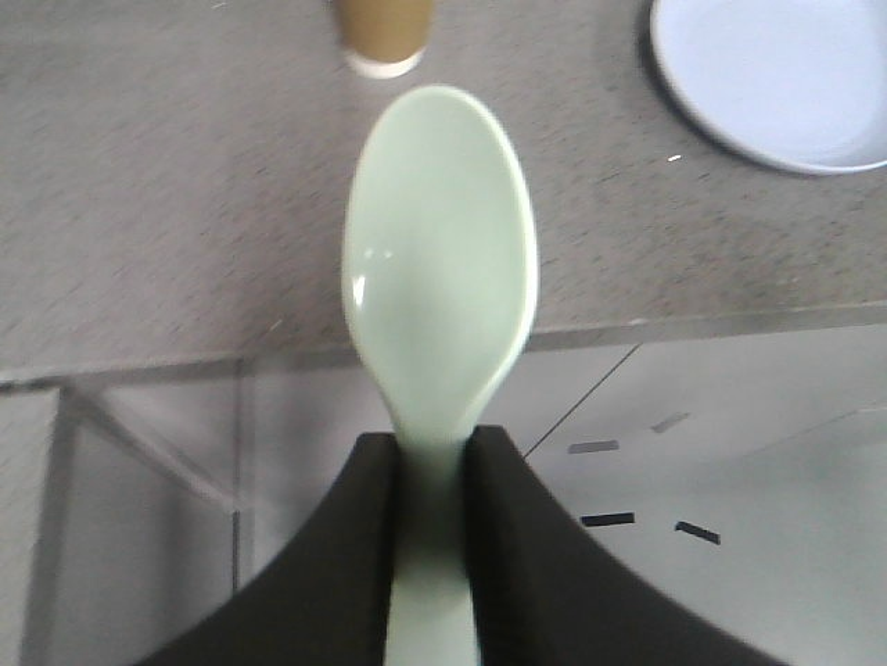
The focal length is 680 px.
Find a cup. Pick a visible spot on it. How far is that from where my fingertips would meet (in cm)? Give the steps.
Where the fingertips would meet: at (432, 475), depth ≈ 12.0 cm
Cup: at (383, 31), depth ≈ 47.4 cm
Ahead = object depth − fingertip depth = 47.4 − 12.0 = 35.4 cm
Right of the fingertips ≈ -3.3 cm
Down from the fingertips ≈ -21.8 cm
Total distance = √(ahead² + right² + down²) = √(35.4² + (-3.3)² + (-21.8)²) = 41.7 cm
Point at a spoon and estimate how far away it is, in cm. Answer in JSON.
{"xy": [438, 250], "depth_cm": 12.7}
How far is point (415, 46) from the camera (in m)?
0.49
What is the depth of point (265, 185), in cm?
46.4
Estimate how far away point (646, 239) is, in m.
0.47
